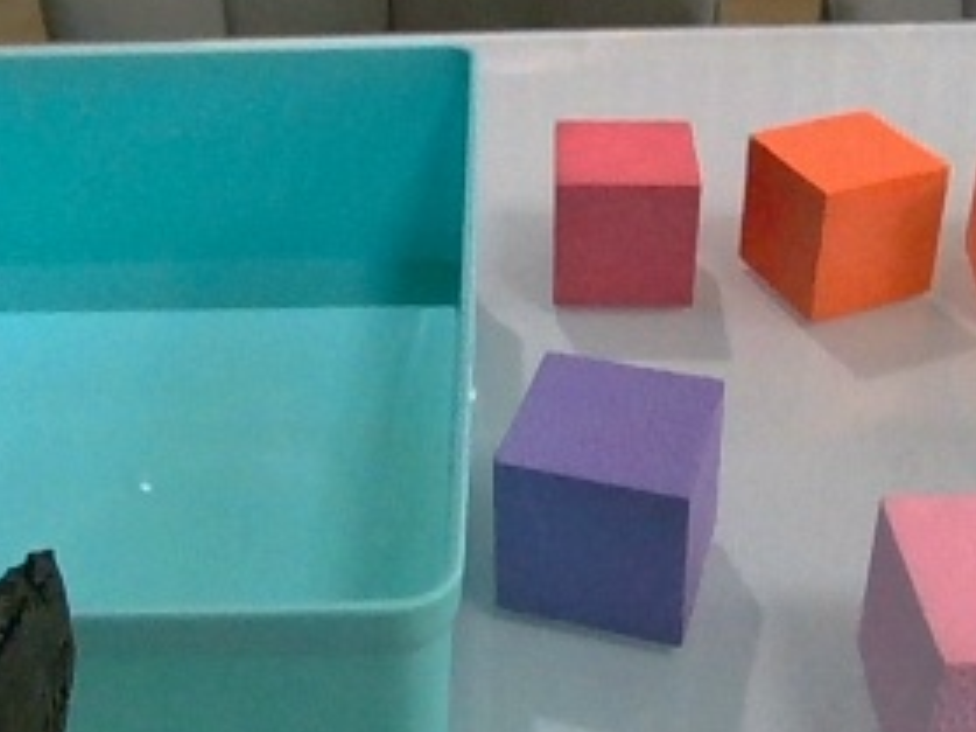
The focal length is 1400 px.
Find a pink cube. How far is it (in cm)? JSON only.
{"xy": [627, 176], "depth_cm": 55.8}
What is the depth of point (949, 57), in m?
0.815
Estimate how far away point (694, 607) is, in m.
0.440
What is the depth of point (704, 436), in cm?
40.9
